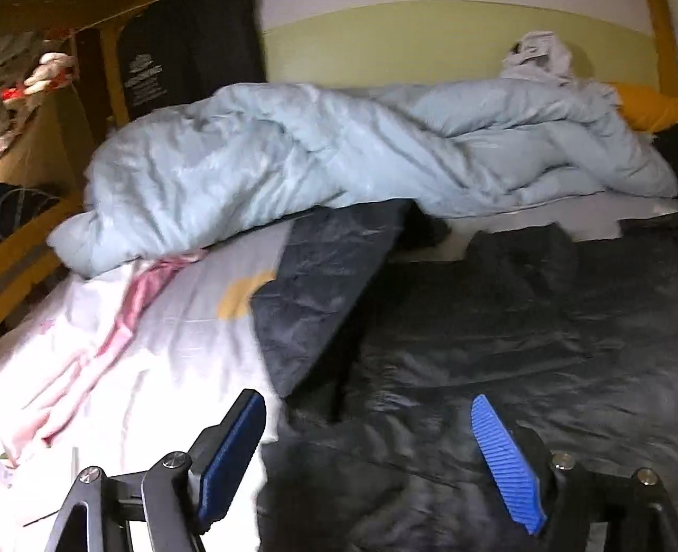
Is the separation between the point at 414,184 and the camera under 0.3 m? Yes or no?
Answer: No
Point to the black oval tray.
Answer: The camera can't see the black oval tray from here.
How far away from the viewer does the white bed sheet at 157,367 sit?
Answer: The camera is 0.353 m from the white bed sheet at 157,367.
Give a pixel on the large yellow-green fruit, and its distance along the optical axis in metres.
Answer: I can't tell, because I don't see any large yellow-green fruit.
